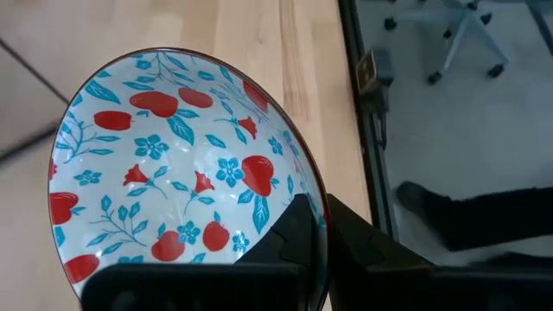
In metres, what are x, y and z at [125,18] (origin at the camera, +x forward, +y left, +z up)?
(0.386, 0.214, 0.194)

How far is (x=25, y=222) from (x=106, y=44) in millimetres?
234

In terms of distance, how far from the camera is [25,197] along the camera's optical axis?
0.282 meters

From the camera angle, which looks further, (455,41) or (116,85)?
(455,41)

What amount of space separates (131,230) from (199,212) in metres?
0.037

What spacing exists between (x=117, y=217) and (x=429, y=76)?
1719 millimetres

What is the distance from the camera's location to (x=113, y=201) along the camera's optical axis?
146 mm

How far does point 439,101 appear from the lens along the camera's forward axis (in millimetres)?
1463

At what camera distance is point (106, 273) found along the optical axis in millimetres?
36

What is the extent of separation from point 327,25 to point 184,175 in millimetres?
403

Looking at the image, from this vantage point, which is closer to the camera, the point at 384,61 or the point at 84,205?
the point at 84,205

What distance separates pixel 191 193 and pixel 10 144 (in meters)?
0.290

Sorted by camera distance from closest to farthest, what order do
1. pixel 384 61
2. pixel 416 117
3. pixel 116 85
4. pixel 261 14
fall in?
1. pixel 116 85
2. pixel 384 61
3. pixel 261 14
4. pixel 416 117

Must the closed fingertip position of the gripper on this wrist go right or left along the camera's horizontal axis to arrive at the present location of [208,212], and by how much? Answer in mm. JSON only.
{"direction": "left", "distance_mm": 46}

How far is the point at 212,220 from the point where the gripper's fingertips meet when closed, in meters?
0.057

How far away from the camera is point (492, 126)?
1447 millimetres

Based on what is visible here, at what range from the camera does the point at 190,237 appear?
144 millimetres

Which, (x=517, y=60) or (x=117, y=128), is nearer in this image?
(x=117, y=128)

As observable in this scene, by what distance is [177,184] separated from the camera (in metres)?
0.148

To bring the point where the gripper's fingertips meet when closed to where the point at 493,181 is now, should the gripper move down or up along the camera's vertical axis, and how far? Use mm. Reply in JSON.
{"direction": "down", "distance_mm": 94}

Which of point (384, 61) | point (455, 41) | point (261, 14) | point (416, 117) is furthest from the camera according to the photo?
point (455, 41)

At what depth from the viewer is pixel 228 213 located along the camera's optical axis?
0.459 feet

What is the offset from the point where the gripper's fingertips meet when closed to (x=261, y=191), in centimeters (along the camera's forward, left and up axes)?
(2.2, 1.8, 0.3)

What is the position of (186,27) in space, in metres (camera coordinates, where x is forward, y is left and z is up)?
(0.400, 0.133, 0.188)

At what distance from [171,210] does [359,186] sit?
267 millimetres

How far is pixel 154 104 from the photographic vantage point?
0.137 m

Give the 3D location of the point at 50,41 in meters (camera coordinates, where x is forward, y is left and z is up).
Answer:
(0.353, 0.292, 0.148)
